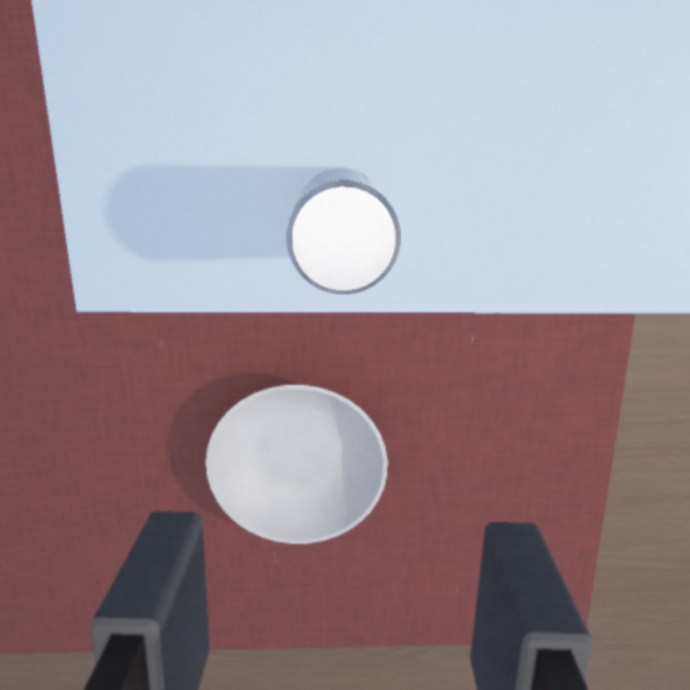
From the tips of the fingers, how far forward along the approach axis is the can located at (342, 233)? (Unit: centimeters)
27.5 centimeters
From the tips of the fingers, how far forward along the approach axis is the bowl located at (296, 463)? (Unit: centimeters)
39.6 centimeters
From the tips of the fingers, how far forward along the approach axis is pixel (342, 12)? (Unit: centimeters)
39.5 centimeters
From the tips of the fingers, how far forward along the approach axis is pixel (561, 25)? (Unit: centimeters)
40.0 centimeters
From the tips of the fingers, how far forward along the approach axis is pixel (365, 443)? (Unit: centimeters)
38.5 centimeters
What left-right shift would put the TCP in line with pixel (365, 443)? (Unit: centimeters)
right 1.3 centimeters
